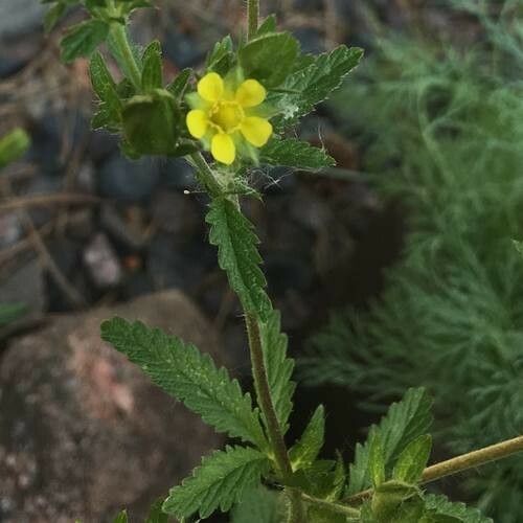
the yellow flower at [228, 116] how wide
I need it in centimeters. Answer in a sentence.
It's about 1.1 centimeters across.
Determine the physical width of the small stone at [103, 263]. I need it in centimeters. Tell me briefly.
About 0.9 centimeters.
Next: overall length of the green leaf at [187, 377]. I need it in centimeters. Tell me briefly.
3.2 centimeters end to end.
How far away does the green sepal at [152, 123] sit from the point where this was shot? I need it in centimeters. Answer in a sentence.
The depth is 17.8 centimeters.
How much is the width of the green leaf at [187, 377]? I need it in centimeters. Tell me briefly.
Around 0.8 centimeters across.
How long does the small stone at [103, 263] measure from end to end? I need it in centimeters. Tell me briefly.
Roughly 1.5 centimeters at its longest.
